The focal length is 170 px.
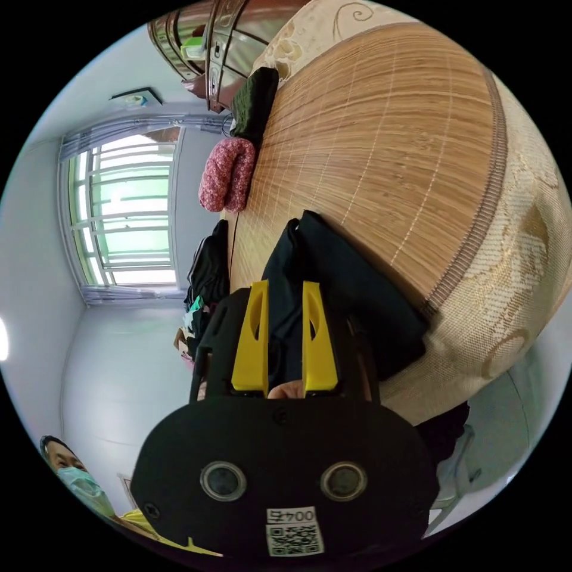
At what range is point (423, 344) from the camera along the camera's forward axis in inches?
4.02

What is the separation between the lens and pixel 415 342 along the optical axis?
0.103m
